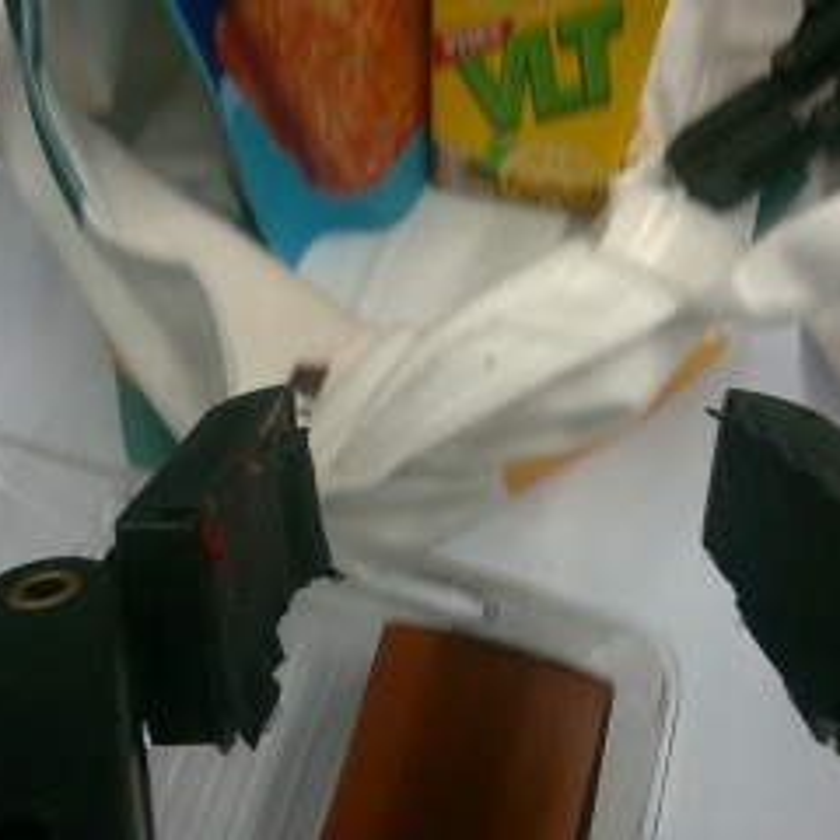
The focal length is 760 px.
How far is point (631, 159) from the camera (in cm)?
25.1
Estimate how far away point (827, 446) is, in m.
0.09
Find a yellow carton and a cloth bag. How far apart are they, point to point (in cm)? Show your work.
Yellow carton: pixel (537, 61), depth ≈ 21.9 cm
Cloth bag: pixel (502, 323), depth ≈ 17.0 cm
Offset across the image ≈ 8.3 cm
Depth offset = 21.9 − 17.0 = 4.9 cm
Distance = √(offset across the image² + depth offset²) = √(8.3² + 4.9²) = 9.6 cm
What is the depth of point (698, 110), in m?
0.29
